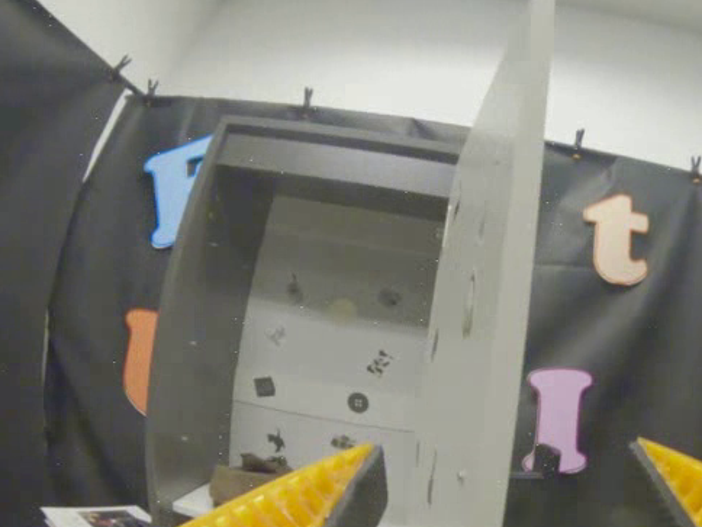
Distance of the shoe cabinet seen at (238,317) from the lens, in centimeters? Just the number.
84.2
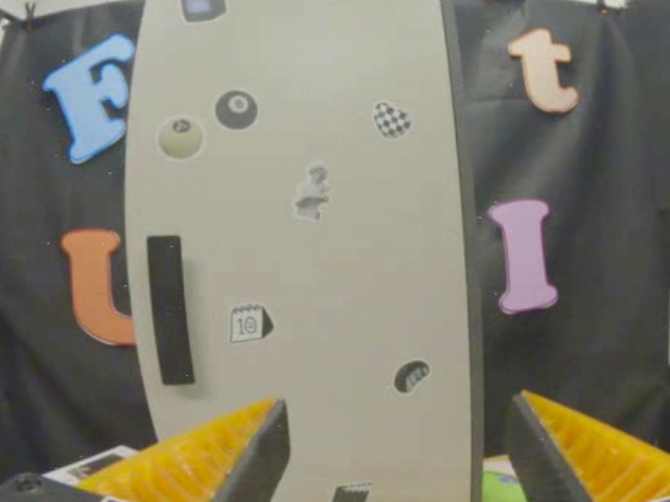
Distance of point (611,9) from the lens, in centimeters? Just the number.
99.7
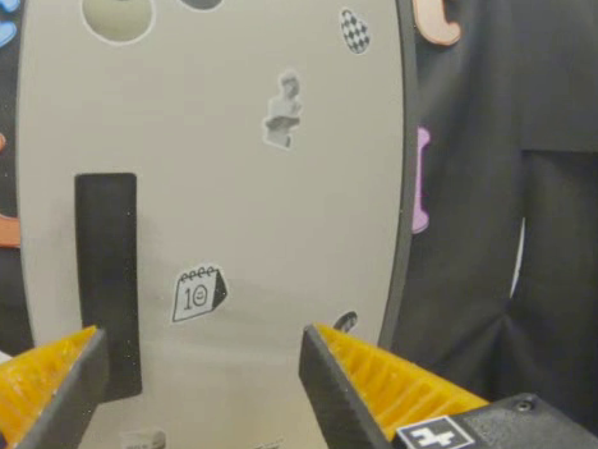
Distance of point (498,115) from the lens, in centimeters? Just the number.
100.6
